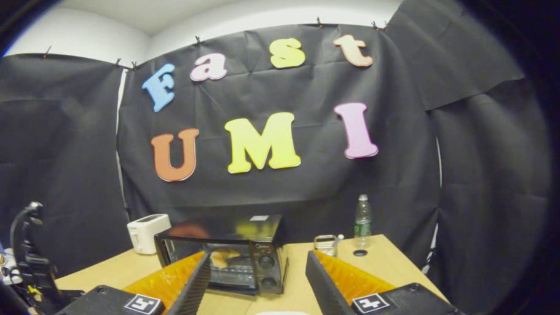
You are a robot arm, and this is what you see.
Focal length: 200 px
From this vantage point, how far off is the point at (241, 110)? 104.5cm.
How far apart, point to point, are the point at (189, 277) and the point at (147, 194)? 118.9cm.
Give me the difference in range between the point at (164, 237) and the point at (189, 277), the first being farther. 34.0cm.
What's the depth of the point at (284, 31) in this frame? 111.5cm.
Depth of the point at (393, 237) from the viewer? 77.5cm.
